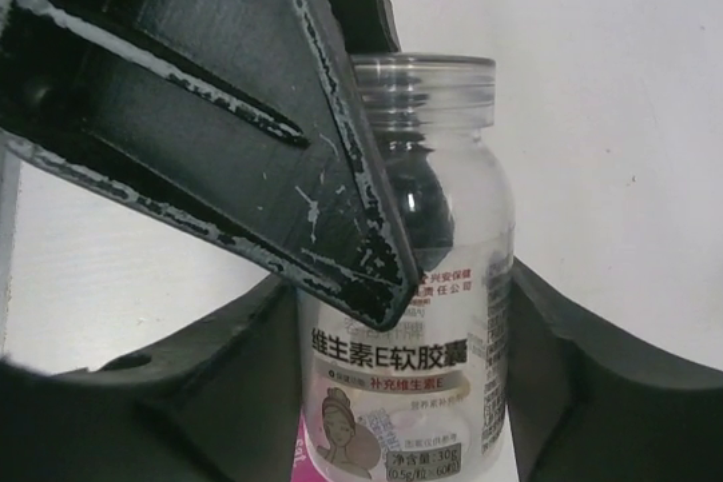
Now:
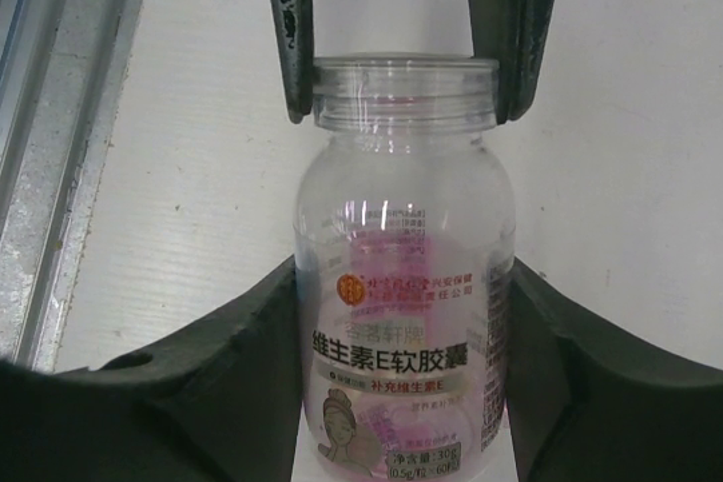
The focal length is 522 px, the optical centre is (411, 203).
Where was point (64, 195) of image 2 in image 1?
out of view
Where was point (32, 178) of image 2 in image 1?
out of view
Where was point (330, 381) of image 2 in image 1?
moved
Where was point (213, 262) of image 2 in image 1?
hidden
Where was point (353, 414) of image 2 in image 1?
moved
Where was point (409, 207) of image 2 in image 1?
moved
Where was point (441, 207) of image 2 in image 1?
moved
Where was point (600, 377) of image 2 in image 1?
on the gripper
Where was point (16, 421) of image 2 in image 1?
on the gripper
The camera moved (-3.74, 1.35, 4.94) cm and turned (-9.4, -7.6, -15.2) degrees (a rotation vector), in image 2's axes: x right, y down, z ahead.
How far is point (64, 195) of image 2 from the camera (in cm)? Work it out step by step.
In image 1: out of view, so can't triangulate
Estimated depth ≈ 25.8 cm
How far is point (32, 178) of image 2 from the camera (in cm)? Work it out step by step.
In image 1: out of view, so can't triangulate
Estimated depth ≈ 25.8 cm
